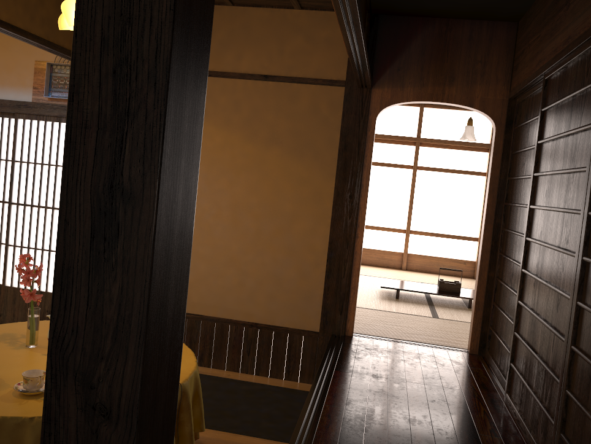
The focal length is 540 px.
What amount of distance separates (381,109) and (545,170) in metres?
1.57

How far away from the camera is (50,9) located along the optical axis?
397 centimetres

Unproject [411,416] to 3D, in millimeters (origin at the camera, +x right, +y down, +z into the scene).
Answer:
(631, 1060, 2985)

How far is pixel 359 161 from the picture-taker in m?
4.34

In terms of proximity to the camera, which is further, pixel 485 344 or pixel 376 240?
pixel 376 240

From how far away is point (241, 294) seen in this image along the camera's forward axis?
4.58 metres

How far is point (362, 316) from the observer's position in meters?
5.17

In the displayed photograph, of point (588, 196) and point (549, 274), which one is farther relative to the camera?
point (549, 274)

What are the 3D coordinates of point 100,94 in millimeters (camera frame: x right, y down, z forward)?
(-193, -126, 538)

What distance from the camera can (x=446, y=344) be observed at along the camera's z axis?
4.50m

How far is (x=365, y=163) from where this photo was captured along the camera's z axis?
4.34m

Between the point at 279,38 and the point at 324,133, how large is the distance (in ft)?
2.83

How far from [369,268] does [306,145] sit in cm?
422

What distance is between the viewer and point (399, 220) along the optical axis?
1258cm

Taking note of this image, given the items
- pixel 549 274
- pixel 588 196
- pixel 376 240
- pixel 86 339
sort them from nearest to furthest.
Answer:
pixel 86 339 < pixel 588 196 < pixel 549 274 < pixel 376 240

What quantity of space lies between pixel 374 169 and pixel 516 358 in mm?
9612

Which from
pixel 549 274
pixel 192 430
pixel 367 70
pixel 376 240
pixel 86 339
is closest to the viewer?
pixel 86 339

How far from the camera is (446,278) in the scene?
8081 millimetres

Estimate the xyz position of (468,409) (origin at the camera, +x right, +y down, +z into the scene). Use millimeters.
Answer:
(1001, 1084, 3158)

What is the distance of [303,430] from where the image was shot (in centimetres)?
273

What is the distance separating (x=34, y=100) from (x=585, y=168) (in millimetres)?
4400

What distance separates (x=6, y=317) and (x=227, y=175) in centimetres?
245
